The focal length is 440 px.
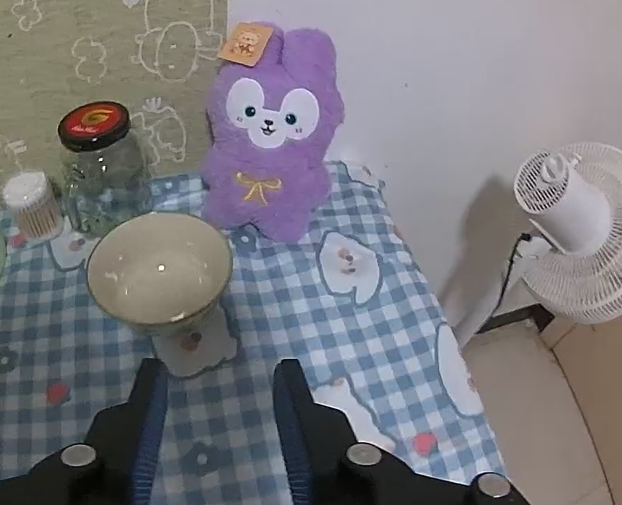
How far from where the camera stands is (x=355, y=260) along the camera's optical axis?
462mm

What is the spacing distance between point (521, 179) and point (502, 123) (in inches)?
4.62

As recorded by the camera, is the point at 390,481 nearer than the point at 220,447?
Yes

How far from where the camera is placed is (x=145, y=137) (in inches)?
18.35

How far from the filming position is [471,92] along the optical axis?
567 millimetres

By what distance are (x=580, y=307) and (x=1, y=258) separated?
2.556ft

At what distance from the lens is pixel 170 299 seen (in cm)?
38.5

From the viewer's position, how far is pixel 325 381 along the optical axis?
0.378 m

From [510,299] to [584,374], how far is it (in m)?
0.373

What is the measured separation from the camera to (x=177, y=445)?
319mm

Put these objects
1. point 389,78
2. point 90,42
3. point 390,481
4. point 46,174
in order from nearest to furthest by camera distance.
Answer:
point 390,481 → point 90,42 → point 46,174 → point 389,78

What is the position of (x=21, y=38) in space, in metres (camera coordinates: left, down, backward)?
(0.273, -0.220, -0.323)

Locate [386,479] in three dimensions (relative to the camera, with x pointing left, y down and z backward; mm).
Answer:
(-16, 43, -75)

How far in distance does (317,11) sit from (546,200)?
374 mm

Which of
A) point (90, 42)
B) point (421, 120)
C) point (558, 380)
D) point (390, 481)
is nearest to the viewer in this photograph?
point (390, 481)

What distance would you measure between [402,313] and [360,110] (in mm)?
264

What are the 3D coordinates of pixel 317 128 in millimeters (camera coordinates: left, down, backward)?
(-9, -120, -415)

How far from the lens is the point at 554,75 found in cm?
58.4

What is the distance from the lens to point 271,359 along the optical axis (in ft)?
1.250

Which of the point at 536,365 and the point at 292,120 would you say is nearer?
the point at 292,120

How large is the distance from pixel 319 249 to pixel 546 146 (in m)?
0.532

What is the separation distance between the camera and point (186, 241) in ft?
1.295

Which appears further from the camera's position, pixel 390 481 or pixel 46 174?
pixel 46 174
